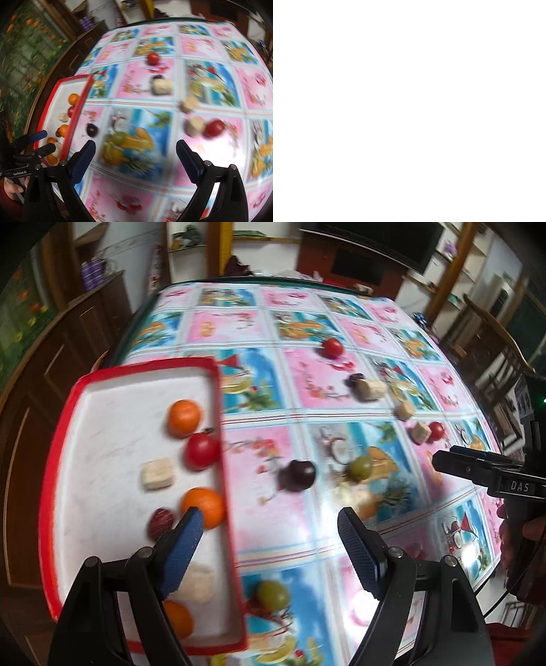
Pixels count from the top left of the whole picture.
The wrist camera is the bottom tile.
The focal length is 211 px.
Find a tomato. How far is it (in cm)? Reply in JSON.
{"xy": [201, 450], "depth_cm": 17.5}
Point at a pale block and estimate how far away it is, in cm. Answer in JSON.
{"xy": [158, 473], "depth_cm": 16.1}
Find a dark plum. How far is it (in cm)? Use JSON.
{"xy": [296, 474], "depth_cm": 18.2}
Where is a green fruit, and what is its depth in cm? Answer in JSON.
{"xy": [360, 466], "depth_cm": 19.8}
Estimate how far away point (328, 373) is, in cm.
27.9
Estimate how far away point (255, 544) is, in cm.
17.1
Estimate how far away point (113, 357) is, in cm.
25.3
